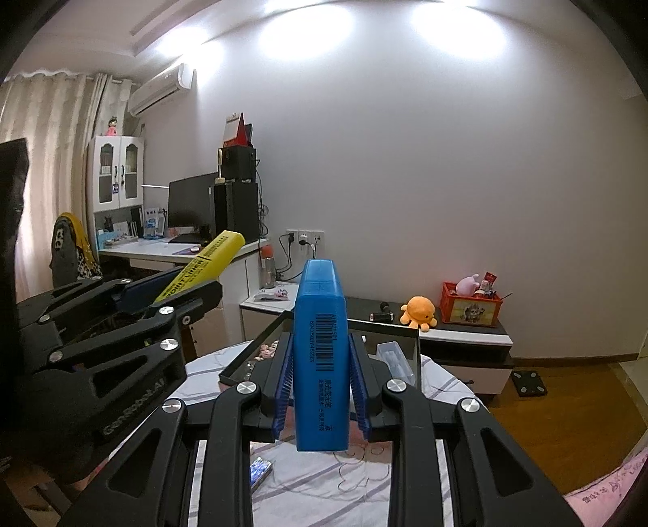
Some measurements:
[request] Give me the range from the camera to the yellow highlighter located at x=202, y=268. Give it in inches.
[reply] 5.7 inches
[request] I'd like to know the width of the blue highlighter located at x=321, y=357. Give it in inches.
[reply] 0.9 inches
[request] For this image, determine the depth of the blue highlighter located at x=321, y=357. Give it in inches.
[reply] 4.0 inches
[request] What is the depth value of the cloth? Give it in inches.
[reply] 8.2 inches
